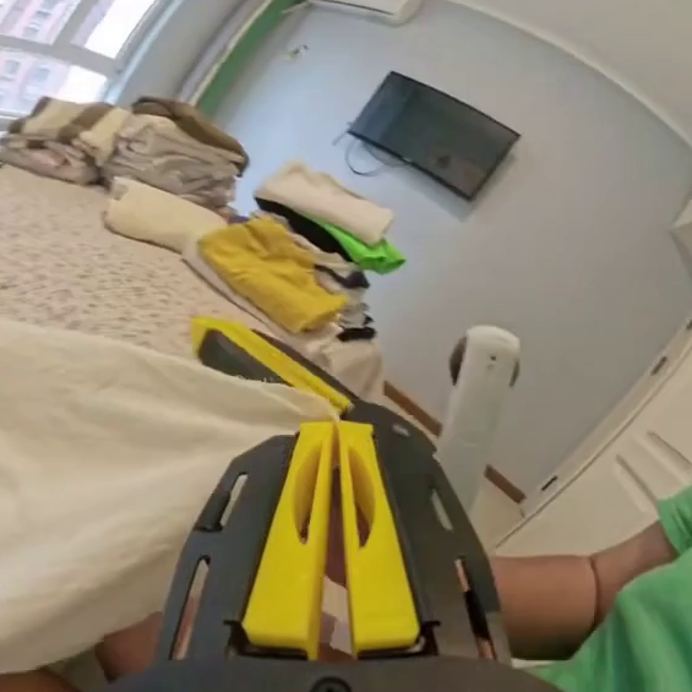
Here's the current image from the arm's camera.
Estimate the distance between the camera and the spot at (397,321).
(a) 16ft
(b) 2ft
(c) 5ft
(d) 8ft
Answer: d
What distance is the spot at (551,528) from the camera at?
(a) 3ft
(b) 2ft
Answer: a
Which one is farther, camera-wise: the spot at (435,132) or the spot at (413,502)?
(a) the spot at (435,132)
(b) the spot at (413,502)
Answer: a
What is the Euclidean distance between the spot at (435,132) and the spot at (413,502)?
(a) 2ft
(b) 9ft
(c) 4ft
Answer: b
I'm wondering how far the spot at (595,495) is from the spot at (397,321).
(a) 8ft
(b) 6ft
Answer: b
